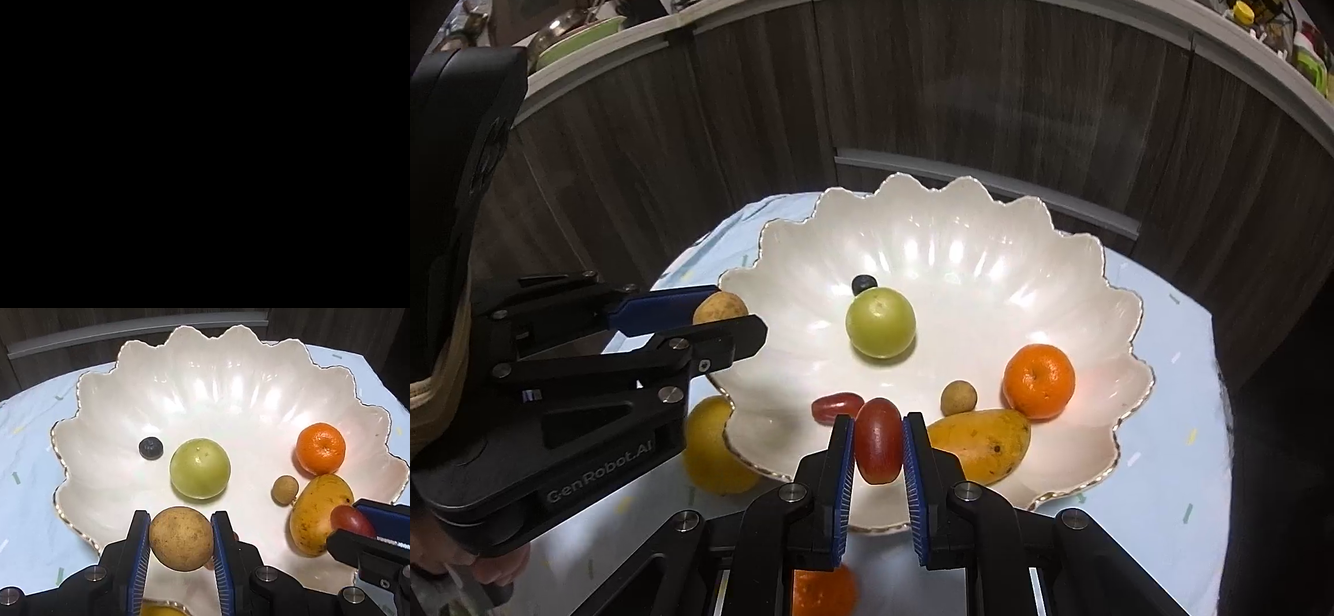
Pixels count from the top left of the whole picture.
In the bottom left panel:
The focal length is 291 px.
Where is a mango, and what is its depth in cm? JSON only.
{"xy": [316, 520], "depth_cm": 18.5}
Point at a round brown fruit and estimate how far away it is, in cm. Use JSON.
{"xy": [181, 538], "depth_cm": 10.3}
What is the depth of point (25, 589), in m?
0.19
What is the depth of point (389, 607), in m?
0.17
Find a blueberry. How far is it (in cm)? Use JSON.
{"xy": [151, 449], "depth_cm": 25.7}
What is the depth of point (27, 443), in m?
0.28
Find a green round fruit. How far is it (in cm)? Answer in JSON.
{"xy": [200, 468], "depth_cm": 21.2}
